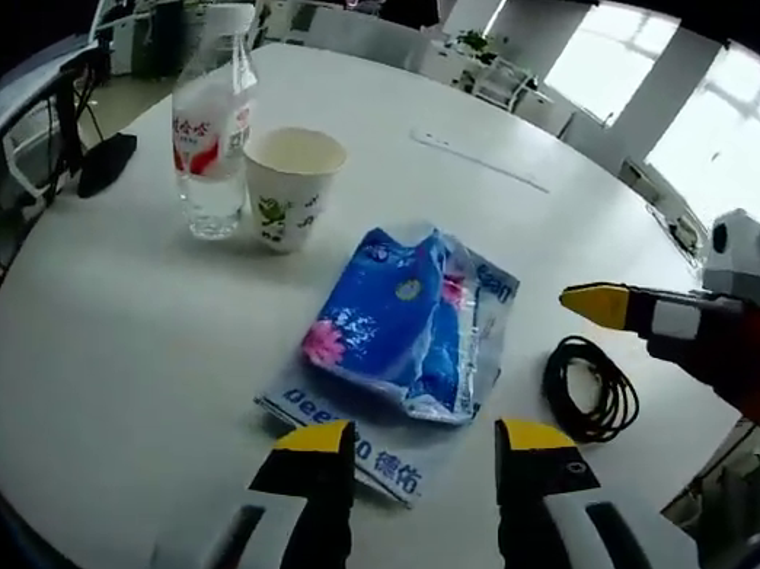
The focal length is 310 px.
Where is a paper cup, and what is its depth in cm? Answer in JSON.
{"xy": [272, 153], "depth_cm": 18.9}
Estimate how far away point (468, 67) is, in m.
2.700
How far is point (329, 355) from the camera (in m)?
0.162
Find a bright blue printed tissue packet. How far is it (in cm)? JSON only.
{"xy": [395, 328], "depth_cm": 18.3}
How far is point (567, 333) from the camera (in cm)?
30.1
